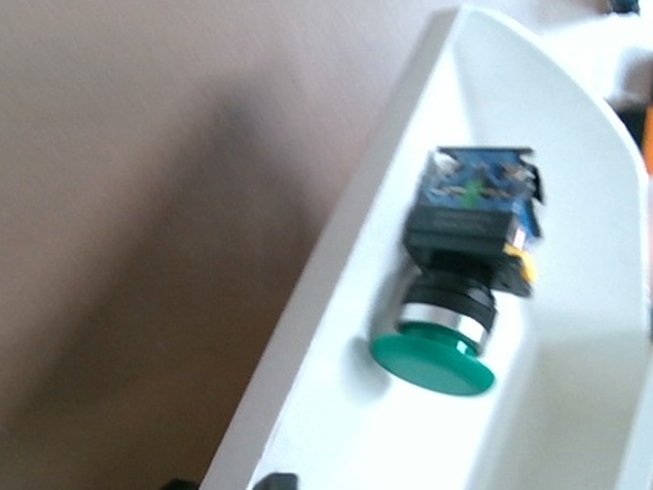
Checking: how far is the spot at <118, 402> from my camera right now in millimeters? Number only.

225

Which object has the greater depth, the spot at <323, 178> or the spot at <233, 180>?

spot at <323, 178>

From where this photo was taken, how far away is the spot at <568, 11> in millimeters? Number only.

517

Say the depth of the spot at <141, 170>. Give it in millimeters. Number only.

217

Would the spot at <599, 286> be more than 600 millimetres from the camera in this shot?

no

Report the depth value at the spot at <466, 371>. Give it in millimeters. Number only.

181

